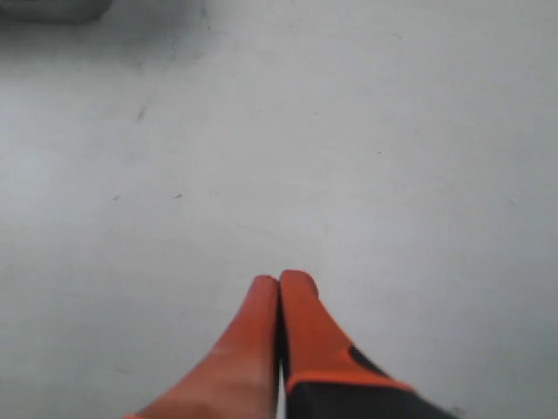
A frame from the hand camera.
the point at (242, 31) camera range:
29.4 centimeters.
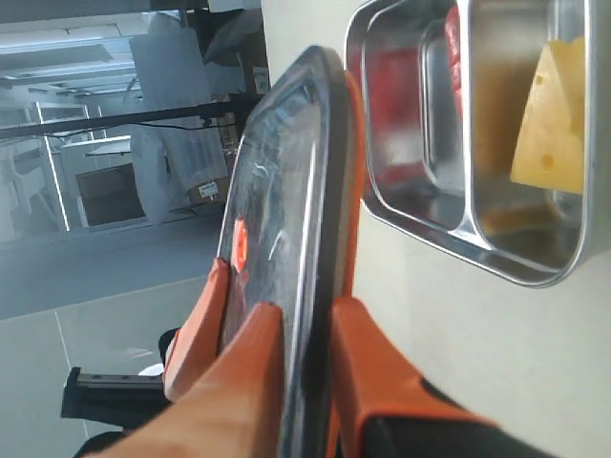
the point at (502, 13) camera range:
24.1 centimeters.
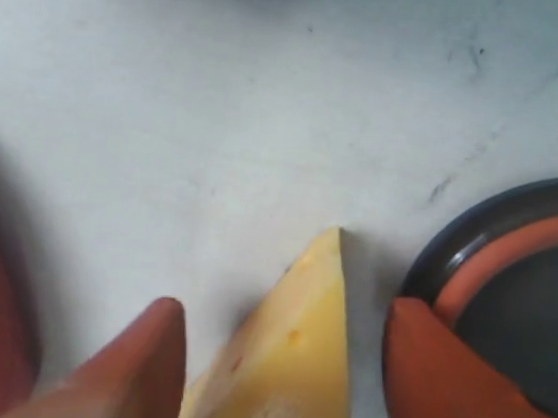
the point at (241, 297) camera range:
13.6 centimeters.
